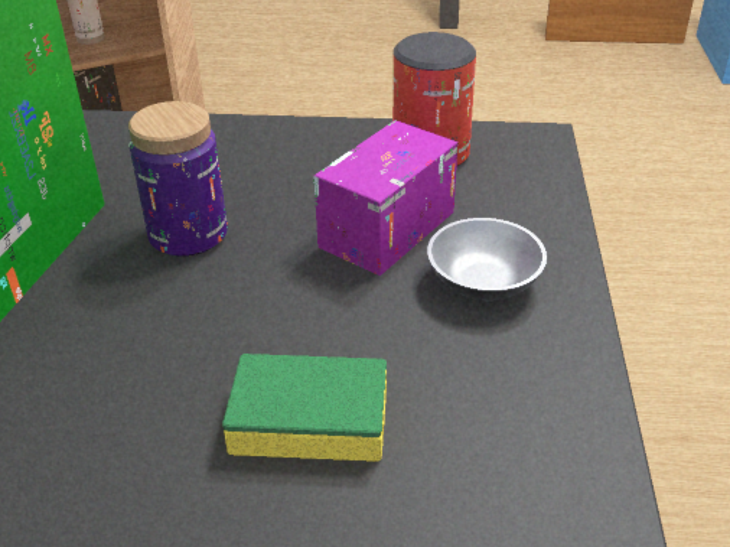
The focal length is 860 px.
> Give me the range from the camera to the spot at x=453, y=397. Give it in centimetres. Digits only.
58.5
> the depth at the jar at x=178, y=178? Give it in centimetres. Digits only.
65.7
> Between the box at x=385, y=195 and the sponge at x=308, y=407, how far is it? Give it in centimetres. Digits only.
18.5
